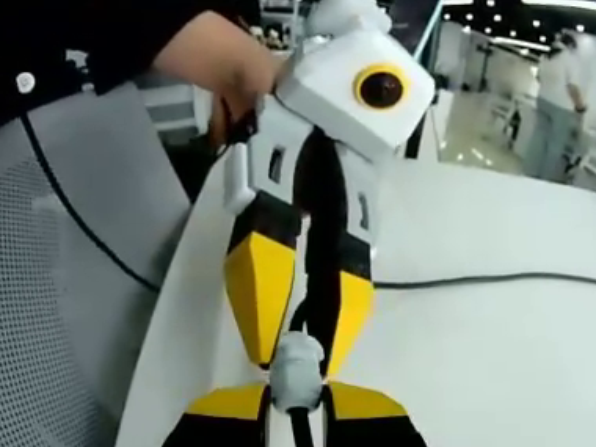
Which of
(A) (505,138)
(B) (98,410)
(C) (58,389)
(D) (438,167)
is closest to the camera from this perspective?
(C) (58,389)

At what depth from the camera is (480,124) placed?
406.1 centimetres

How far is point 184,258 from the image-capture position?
30.9cm

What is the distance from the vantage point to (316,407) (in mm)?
105

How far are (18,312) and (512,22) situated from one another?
6.04 meters

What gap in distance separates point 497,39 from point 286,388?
19.898ft

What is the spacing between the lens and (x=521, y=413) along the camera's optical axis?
183 millimetres

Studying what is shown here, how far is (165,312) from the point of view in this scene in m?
0.25

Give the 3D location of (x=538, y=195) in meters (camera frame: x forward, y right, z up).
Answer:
(0.566, 0.507, 0.059)

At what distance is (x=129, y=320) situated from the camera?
0.24 m

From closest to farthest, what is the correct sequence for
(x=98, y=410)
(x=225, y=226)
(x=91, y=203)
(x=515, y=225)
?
(x=98, y=410) → (x=91, y=203) → (x=225, y=226) → (x=515, y=225)

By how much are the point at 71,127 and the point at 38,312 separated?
0.16 m

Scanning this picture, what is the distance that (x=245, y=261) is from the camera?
0.415 ft

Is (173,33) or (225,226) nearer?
(173,33)

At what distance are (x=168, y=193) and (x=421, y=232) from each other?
0.31m

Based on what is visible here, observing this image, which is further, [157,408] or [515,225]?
[515,225]

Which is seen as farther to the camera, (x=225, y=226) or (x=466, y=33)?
(x=466, y=33)

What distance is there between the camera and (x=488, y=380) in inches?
8.40

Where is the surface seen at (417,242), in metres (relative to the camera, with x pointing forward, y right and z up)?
(0.373, 0.141, -0.022)

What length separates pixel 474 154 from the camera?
3.03 m

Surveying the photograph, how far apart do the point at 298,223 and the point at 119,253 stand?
0.636ft

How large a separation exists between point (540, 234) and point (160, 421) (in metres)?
0.54

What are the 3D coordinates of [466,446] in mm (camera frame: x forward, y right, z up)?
(166, 116, -149)
